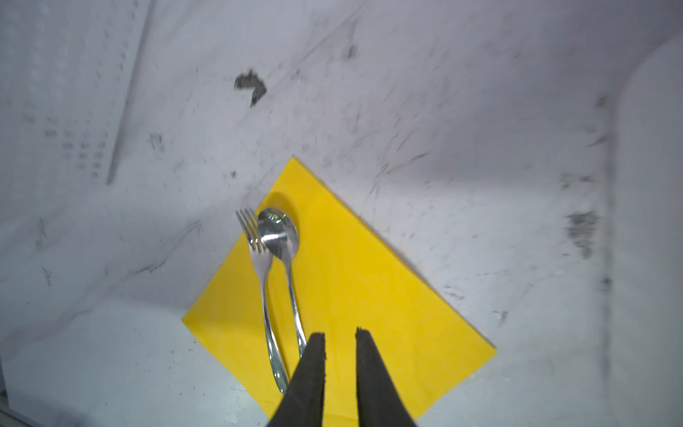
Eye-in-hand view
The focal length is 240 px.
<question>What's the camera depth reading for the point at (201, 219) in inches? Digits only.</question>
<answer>9.2</answer>
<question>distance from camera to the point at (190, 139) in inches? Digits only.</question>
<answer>9.0</answer>
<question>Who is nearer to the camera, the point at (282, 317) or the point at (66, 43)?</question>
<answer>point at (282, 317)</answer>
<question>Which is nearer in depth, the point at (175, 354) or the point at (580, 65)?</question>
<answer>point at (580, 65)</answer>
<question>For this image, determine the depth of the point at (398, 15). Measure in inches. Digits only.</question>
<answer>6.5</answer>
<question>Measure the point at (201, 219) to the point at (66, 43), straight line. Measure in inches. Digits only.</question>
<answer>9.7</answer>
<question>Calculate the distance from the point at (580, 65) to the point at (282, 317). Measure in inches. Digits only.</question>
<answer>10.5</answer>
